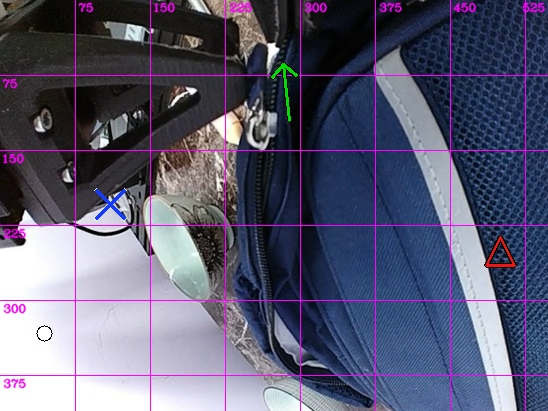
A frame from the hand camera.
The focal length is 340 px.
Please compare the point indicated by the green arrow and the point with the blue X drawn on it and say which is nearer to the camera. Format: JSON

{"result": "point indicated by the green arrow"}

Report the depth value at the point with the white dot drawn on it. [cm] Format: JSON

{"result_cm": 46.5}

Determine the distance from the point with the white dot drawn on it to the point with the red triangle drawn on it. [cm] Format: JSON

{"result_cm": 63.2}

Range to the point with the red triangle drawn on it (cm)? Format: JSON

{"result_cm": 7.8}

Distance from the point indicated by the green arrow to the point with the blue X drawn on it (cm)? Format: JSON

{"result_cm": 67.0}

